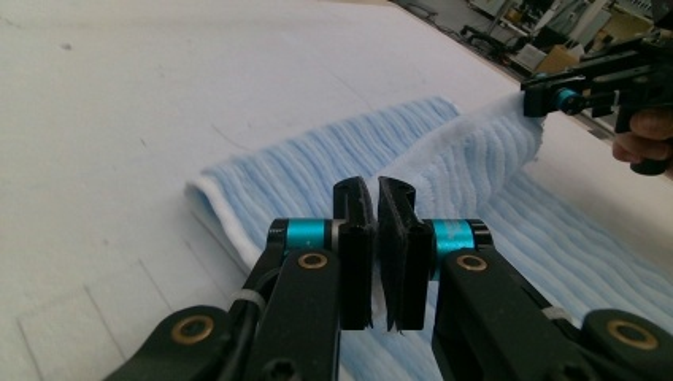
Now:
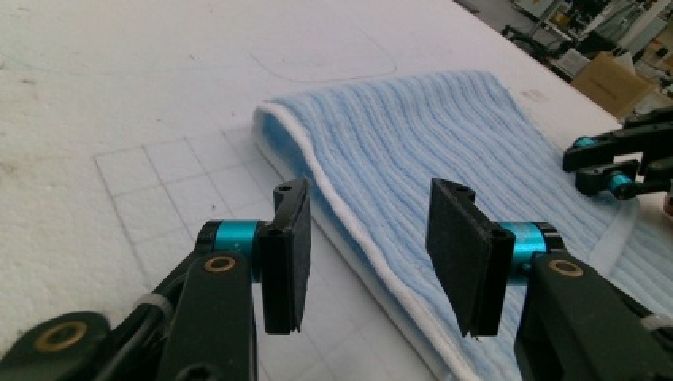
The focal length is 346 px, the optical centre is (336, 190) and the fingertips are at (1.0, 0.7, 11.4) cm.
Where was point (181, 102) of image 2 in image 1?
[133, 209]
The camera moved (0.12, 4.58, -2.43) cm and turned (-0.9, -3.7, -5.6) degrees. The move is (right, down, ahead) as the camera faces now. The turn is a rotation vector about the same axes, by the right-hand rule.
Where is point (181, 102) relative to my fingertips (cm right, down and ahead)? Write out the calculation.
Match in image 1: (133, 209)
Lens distortion: small
With the camera's turn undone = (133, 209) rotated by (0.9, 3.7, 5.6) degrees = (161, 185)
Shift in y = 185 − 102 = 83 px
Pixels from centre = 185 − 190 = -5 px
Depth = (focal length × move down − pixels from centre × move ahead) ÷ shift = (346 × 4.58 − (-5) × (-2.43)) ÷ 83 = (1584.68 − 12.15) ÷ 83 = 1572.53 ÷ 83 = 18.9 cm
Right of the camera = (x − centre x) × depth ÷ focal length = (181 − 336) × 18.9 ÷ 346 = -8.5 cm
Down from the camera = (y − centre y) × depth ÷ focal length = (102 − 190) × 18.9 ÷ 346 = -4.8 cm
From the fingertips = (right, down, depth) − fingertips = (-8.5, -4.8, 18.9) − (1.0, 0.7, 11.4) = (-9.5, -5.5, 7.5) cm
Between the fingers? no
